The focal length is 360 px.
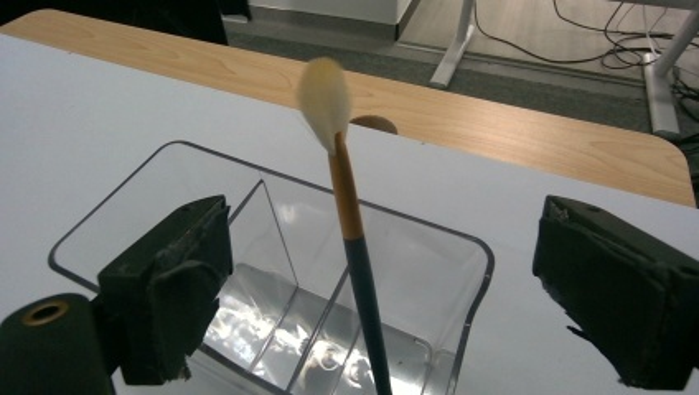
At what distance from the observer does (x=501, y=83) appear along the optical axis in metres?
1.45

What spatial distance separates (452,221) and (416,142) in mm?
77

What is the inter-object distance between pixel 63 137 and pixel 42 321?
32.4 cm

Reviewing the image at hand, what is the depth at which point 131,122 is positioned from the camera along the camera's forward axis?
312mm

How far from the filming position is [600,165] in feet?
0.95

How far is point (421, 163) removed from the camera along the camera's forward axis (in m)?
0.27

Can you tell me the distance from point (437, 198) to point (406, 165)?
37mm

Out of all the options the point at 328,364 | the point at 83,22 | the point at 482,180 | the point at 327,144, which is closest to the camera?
the point at 327,144

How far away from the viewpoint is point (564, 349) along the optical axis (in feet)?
0.60

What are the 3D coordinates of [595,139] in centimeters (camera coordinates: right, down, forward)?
(21.4, -5.0, 30.8)

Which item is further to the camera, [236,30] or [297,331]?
[236,30]

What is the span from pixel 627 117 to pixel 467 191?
1444mm

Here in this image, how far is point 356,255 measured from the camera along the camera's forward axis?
12.0cm

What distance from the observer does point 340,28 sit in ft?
5.66

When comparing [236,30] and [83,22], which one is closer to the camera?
[83,22]

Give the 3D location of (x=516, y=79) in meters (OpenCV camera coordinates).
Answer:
(0.691, -0.483, 1.467)

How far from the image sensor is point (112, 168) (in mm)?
277
